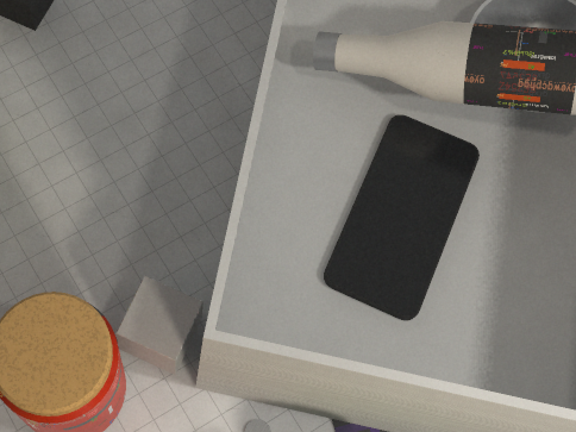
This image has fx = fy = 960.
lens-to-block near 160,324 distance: 64.8 cm
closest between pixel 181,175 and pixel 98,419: Pixel 98,419
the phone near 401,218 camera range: 73.9 cm
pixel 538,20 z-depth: 80.5 cm
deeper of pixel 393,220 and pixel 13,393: Pixel 393,220
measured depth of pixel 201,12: 79.4 cm
